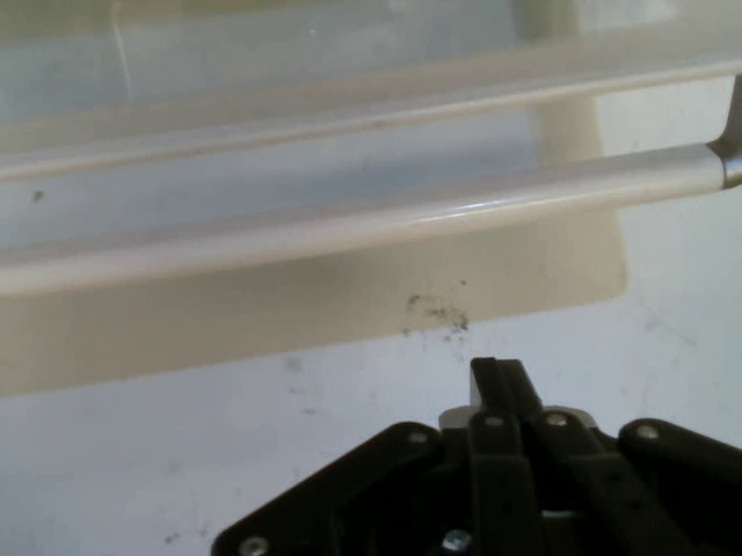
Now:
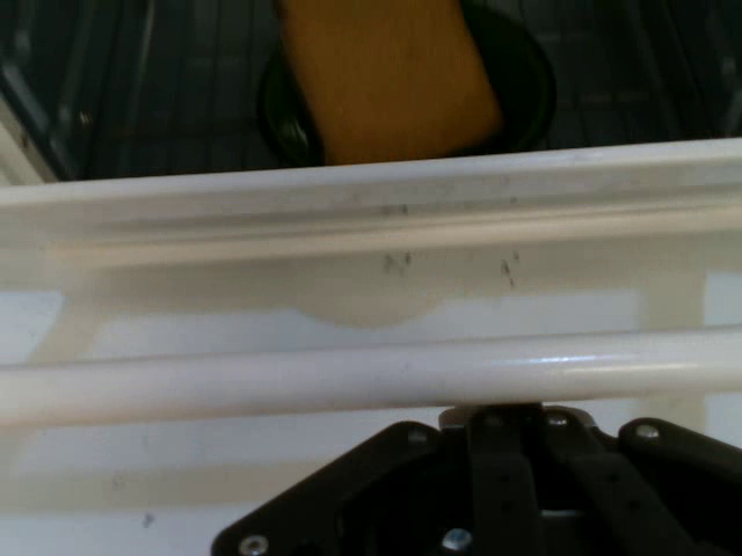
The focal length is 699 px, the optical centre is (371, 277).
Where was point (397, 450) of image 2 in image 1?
on the gripper
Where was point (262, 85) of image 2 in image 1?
out of view
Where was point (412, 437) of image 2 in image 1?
on the gripper
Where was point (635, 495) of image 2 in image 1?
on the gripper
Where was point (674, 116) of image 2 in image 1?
out of view
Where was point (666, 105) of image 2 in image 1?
out of view
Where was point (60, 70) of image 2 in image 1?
out of view
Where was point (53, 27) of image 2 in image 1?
out of view
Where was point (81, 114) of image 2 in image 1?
out of view
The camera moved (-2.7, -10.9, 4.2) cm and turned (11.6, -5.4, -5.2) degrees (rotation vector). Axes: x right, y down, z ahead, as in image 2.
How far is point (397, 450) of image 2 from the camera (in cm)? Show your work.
In image 1: it moves with the camera, so can't triangulate
Estimated depth ~ 12.6 cm
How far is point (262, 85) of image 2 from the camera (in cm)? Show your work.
In image 1: out of view, so can't triangulate
Estimated depth ~ 37.8 cm
